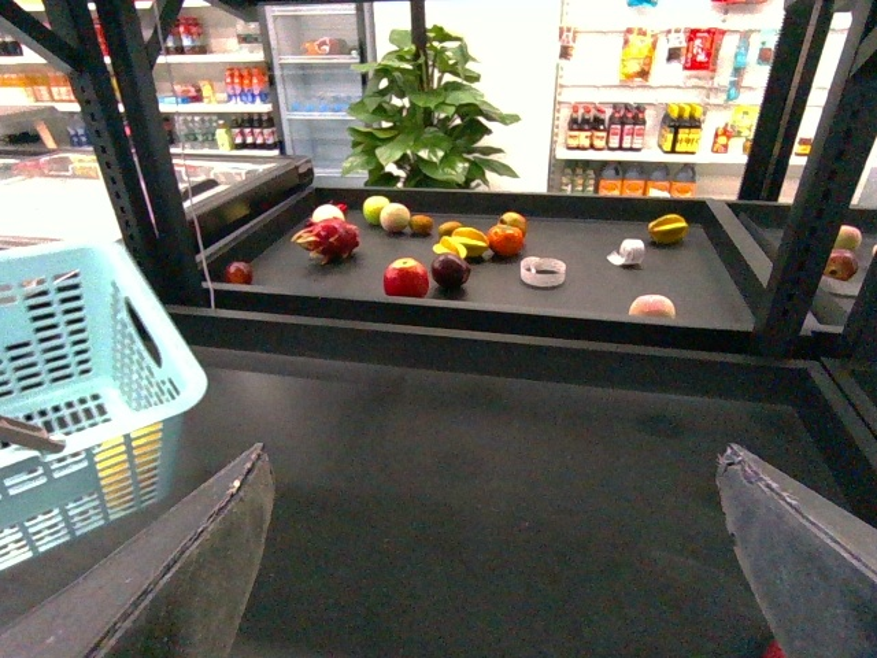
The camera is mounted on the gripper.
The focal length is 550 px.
- Seen from in front of a backlit sign showing this photo, does the red apple near [406, 277] appear to the right or left of the tape roll near [540, 273]?
Options: right | left
- left
- Listing the tape roll near [540, 273] and the red apple near [406, 277] by position from left to right, someone accidentally reversed the order. Which ended up last, the tape roll near [540, 273] or the red apple near [406, 277]?
Options: the red apple | the tape roll
- the red apple
